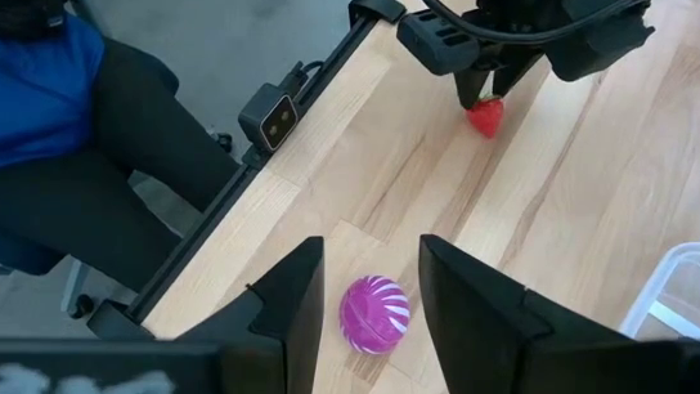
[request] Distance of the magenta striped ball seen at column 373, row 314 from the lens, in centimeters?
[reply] ~28.8 centimeters
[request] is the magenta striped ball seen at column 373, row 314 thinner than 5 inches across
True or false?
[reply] true
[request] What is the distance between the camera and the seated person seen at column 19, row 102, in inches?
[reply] ~25.3 inches
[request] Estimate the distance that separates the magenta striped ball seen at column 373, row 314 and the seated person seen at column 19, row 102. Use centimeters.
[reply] ~65.9 centimeters
